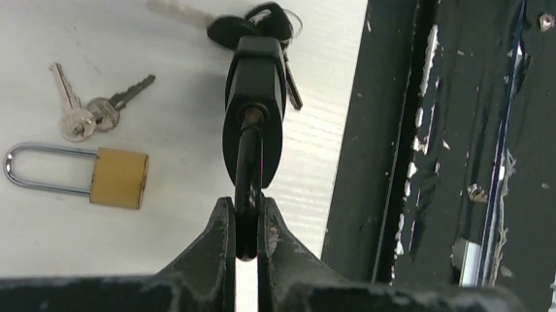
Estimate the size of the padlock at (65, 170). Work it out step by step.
Actual size ≈ 7.5 cm
Opposite edges: (4, 162), (145, 182)
Size in pixels = √((145 − 4)² + (182 − 162)²) = 142 px
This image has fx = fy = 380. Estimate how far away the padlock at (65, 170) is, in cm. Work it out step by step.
Distance = focal length × actual size / size in pixels = 380 × 7.5 / 142 = 20.1 cm
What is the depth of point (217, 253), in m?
0.090
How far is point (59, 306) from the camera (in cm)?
3.3
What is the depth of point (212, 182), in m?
0.217
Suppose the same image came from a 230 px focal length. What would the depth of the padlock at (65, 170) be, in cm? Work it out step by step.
Distance = focal length × actual size / size in pixels = 230 × 7.5 / 142 = 12.1 cm
